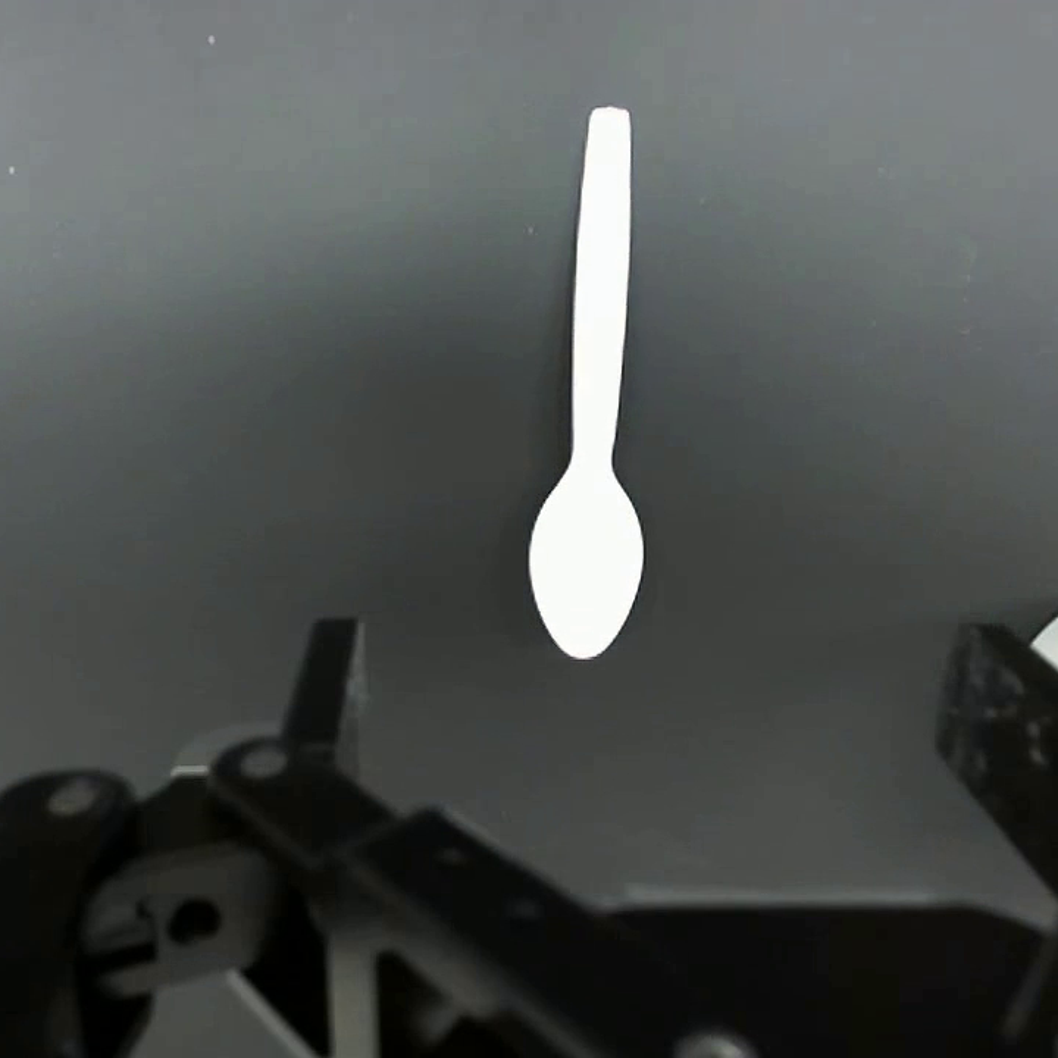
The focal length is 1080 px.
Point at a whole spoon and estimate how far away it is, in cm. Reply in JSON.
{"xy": [601, 353], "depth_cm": 29.2}
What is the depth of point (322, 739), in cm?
12.5
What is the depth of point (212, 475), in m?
0.30
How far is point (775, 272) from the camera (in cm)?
29.0
